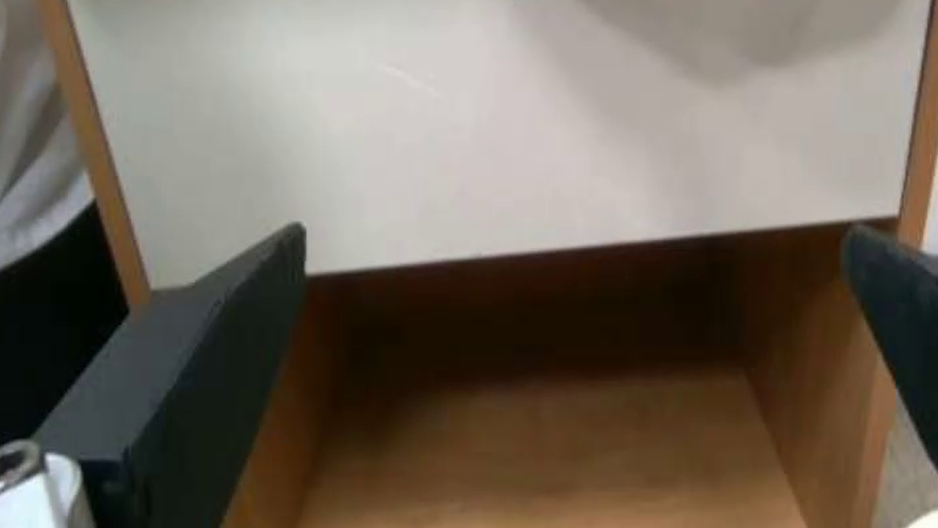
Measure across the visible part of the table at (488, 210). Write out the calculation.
Physical size: about 38.1 cm
Edges: (106, 221), (928, 198)
Size in the image = sqrt((928 - 106)^2 + (221 - 198)^2) = 822 px
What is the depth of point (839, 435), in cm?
38.6
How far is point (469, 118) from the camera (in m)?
0.281
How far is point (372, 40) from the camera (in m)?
0.270
